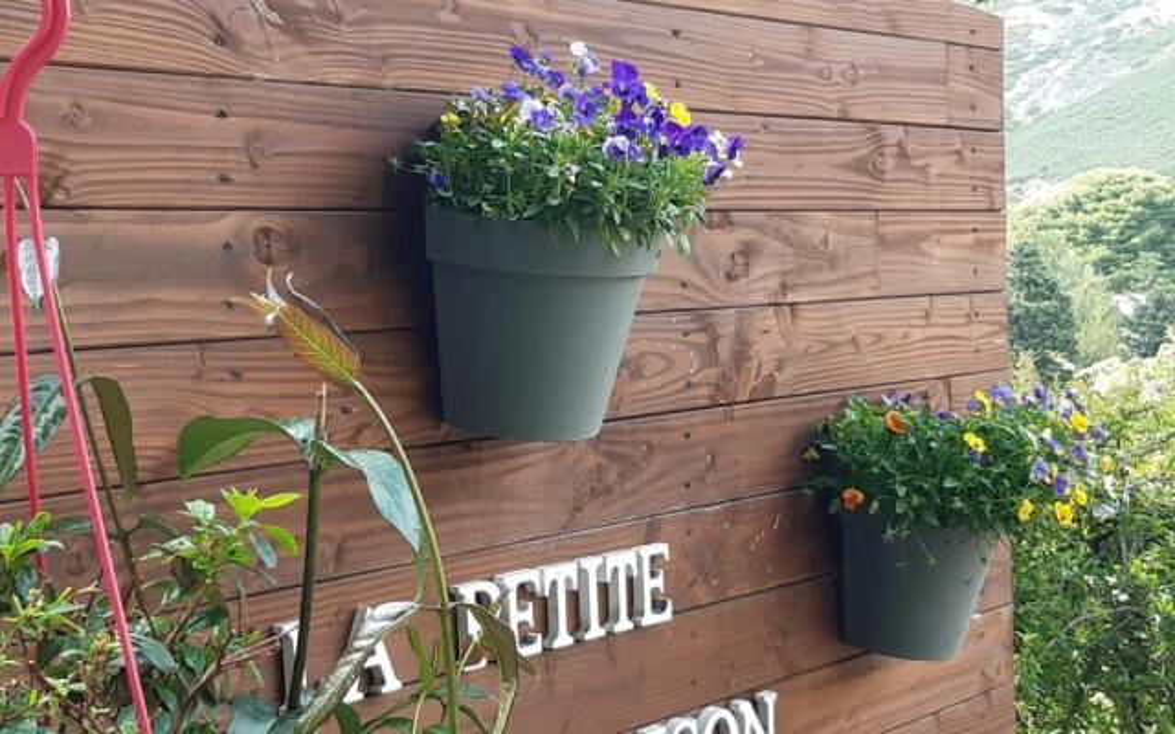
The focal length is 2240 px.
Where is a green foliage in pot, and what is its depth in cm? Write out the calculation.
Pixel: (579, 153)
Edges: (421, 142), (740, 164)
Size in pixels = sqrt((740 - 421)**2 + (164 - 142)**2) = 320 px
Physical size ~ 35.0 cm
Distance from the camera = focal length * physical size / size in pixels = 2240 * 35.0 / 320 = 245.0 cm
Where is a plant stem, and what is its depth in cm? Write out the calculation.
Pixel: (309, 569)
Edges: (294, 709), (324, 386)
Size in pixels = sqrt((324 - 294)**2 + (709 - 386)**2) = 324 px
Physical size ~ 29.8 cm
Distance from the camera = focal length * physical size / size in pixels = 2240 * 29.8 / 324 = 206.0 cm
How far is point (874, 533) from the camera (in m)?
3.052
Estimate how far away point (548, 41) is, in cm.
268.3
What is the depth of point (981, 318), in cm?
338.0
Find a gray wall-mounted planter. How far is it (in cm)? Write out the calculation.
Pixel: (529, 325)
Edges: (496, 221), (566, 439)
Size in pixels = sqrt((566 - 496)**2 + (439 - 221)**2) = 229 px
Physical size ~ 25.4 cm
Distance from the camera = focal length * physical size / size in pixels = 2240 * 25.4 / 229 = 248.5 cm
